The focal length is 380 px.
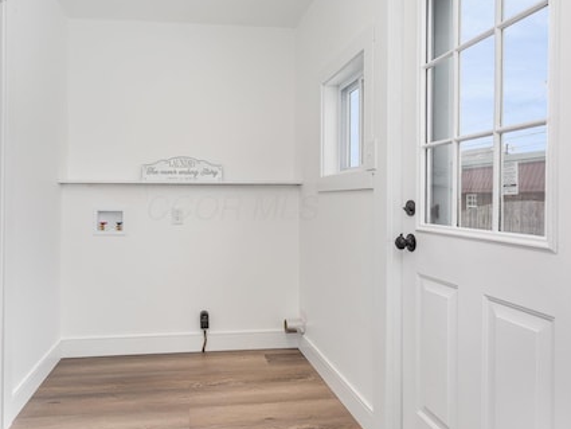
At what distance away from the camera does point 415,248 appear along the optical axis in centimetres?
156

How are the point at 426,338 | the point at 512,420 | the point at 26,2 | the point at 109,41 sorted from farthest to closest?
the point at 109,41, the point at 26,2, the point at 426,338, the point at 512,420

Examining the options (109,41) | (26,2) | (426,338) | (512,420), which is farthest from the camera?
(109,41)

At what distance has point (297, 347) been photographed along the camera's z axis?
2.85 meters

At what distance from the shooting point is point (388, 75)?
5.36ft

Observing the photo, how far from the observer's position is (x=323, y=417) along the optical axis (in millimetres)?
1951

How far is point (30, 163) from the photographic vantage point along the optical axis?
6.23ft

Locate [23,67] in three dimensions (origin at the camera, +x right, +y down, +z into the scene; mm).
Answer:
(-1365, -764, 1793)

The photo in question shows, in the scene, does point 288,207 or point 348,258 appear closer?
point 348,258

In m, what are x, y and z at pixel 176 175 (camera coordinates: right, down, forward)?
(-0.79, -0.28, 2.65)

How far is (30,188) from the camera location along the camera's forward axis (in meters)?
1.90

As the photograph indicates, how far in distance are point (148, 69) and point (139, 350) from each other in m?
2.01

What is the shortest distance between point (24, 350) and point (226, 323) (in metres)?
1.30

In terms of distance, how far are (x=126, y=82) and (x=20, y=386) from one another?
6.56ft

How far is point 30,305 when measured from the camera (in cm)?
194

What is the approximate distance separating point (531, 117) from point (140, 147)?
2.27 m

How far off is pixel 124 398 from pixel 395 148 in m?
1.88

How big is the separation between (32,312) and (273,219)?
1.66 meters

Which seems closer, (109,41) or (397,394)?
(397,394)

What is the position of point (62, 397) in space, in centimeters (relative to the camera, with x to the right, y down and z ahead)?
(-123, 101, 197)

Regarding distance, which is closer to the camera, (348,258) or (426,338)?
(426,338)

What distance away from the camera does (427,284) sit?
59.3 inches

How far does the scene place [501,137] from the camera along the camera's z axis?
1.20 m
